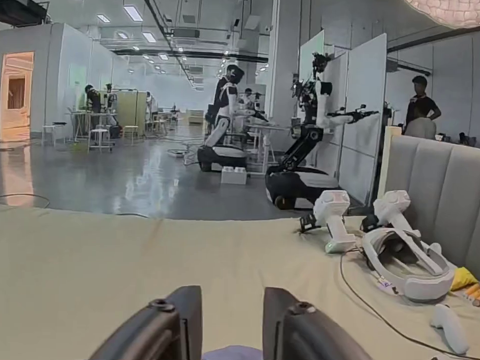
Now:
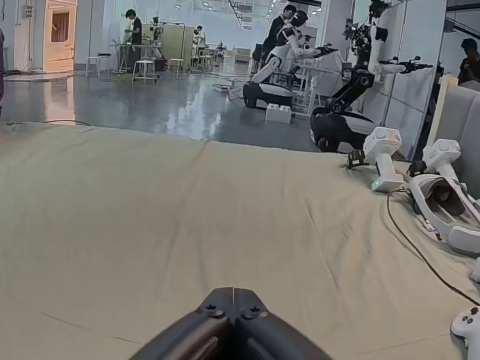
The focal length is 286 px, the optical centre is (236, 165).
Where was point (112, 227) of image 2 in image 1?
[73, 320]
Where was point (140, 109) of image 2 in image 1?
[97, 179]
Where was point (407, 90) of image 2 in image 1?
[356, 137]
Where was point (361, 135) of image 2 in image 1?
[315, 190]
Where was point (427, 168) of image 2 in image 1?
[380, 221]
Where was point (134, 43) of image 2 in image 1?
[88, 111]
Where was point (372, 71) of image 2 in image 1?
[321, 125]
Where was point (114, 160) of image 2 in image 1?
[70, 247]
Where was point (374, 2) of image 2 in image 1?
[317, 57]
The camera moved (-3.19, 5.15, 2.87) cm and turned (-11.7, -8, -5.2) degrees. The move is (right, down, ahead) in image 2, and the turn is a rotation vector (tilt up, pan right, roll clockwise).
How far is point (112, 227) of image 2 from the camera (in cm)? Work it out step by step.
Match in image 1: (73, 320)
Lens distortion: too large to triangulate
Depth by eye ≈ 48.0 cm
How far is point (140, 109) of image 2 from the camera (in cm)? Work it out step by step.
Match in image 1: (97, 179)
Lens distortion: too large to triangulate
Depth by eye ≈ 339.3 cm
